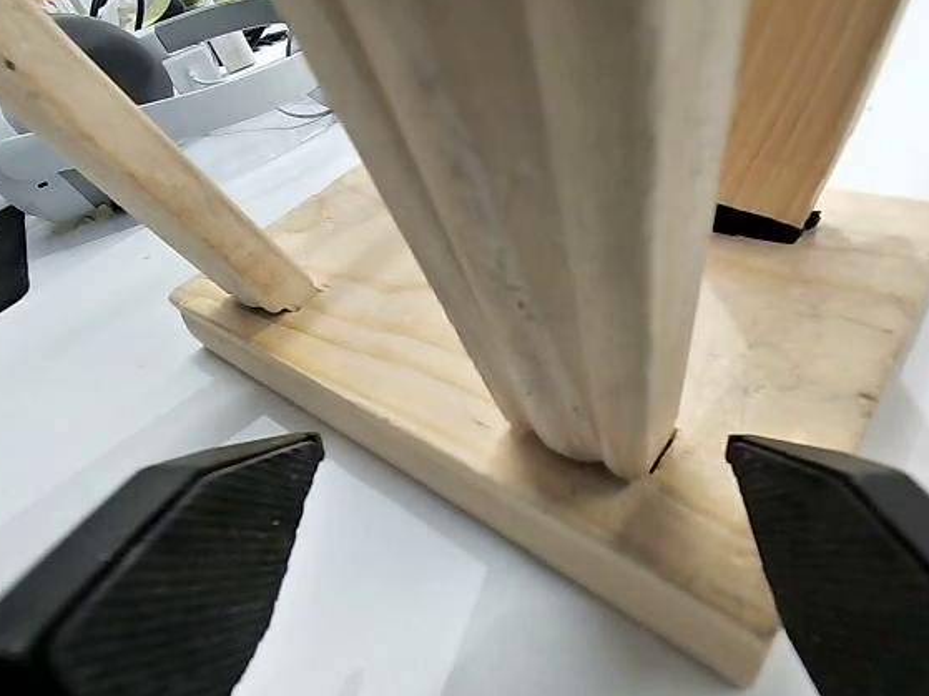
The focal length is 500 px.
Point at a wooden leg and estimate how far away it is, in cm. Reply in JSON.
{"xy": [39, 75], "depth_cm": 12.5}
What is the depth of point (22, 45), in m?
0.12
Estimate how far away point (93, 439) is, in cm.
20.5
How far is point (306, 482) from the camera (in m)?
0.09
